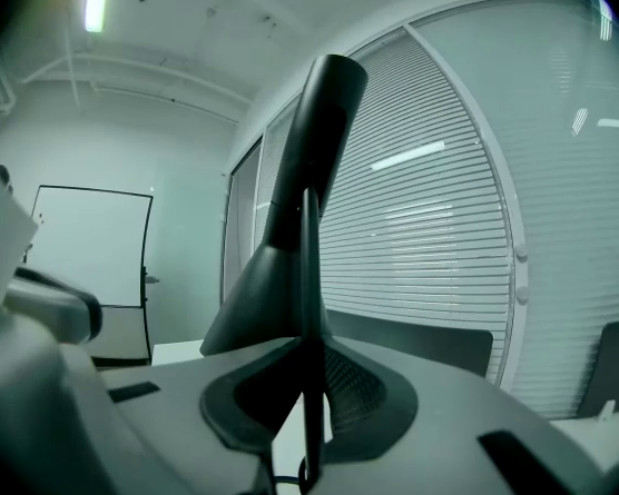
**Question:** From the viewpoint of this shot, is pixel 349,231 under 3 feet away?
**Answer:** Yes.

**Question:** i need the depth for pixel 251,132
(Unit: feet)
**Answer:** 5.0 feet.

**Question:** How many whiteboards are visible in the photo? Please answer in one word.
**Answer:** One

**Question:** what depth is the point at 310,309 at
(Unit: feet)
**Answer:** 0.3 feet.

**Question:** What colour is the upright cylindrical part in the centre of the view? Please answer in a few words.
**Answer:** Black

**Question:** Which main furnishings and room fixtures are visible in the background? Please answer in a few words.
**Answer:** A whiteboard, window blinds, chairs and a ceiling light

